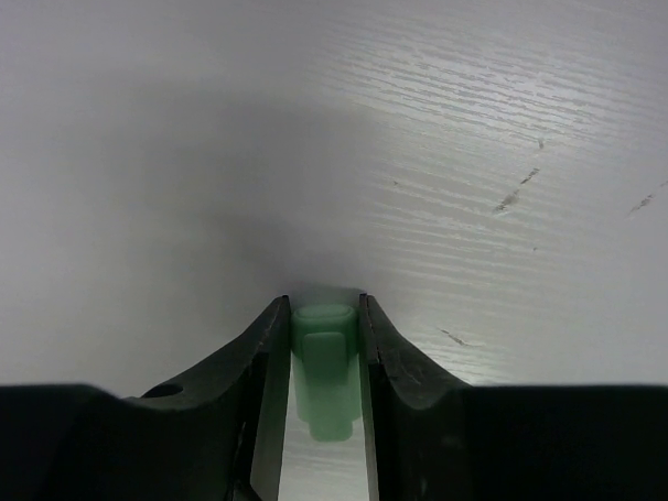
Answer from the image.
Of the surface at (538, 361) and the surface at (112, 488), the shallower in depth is the surface at (112, 488).
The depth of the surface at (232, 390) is 7 cm.
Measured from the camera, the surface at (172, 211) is 14 cm away.
